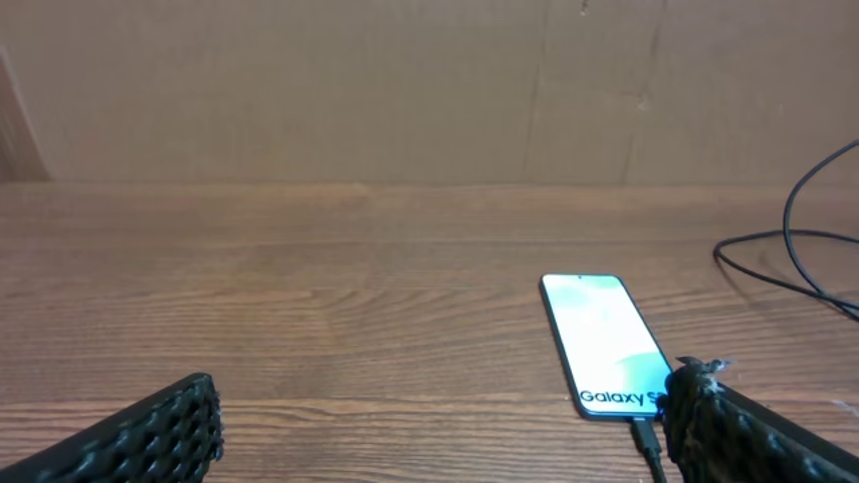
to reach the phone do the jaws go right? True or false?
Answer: True.
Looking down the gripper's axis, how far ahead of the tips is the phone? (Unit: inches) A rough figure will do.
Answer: Around 7 in.
